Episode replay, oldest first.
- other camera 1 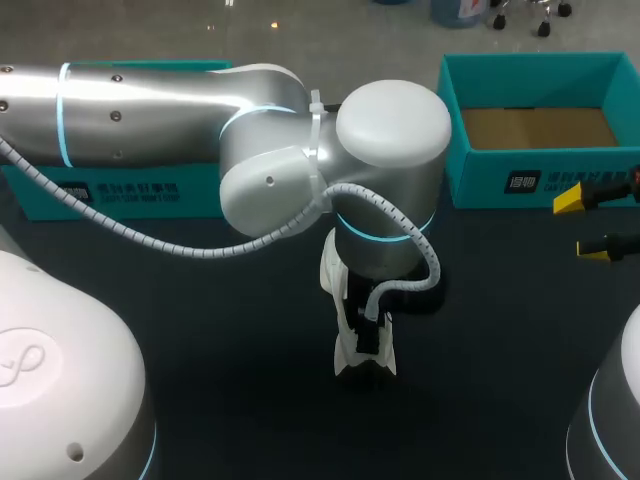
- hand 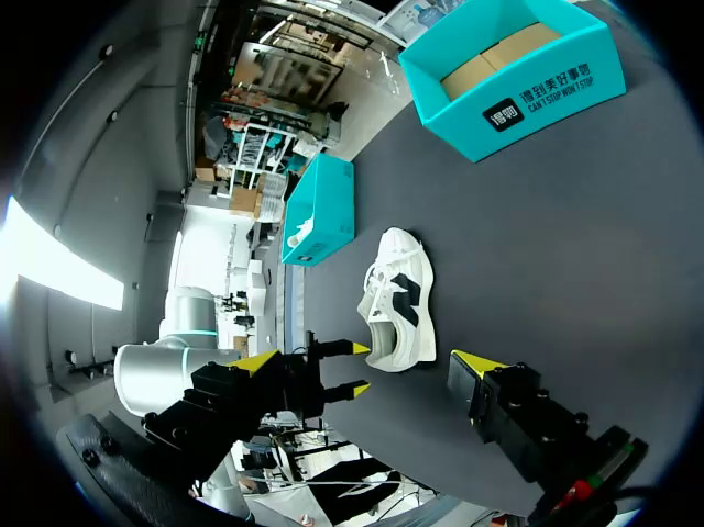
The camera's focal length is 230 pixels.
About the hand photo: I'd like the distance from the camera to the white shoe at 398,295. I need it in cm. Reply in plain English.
It's 40.3 centimeters away.
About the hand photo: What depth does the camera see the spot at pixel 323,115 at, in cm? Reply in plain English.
297.0 centimeters.
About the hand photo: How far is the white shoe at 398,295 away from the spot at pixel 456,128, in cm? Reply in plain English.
About 29.7 centimeters apart.
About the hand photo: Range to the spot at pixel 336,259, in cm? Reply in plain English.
79.5 centimeters.
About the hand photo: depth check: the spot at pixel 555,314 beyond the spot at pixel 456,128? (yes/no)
no
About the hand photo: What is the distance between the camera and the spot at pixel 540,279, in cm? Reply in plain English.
It's about 25.8 centimeters away.
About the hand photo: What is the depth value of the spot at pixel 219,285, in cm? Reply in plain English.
394.8 centimeters from the camera.
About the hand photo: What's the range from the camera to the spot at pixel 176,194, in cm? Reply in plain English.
That's 357.6 centimeters.
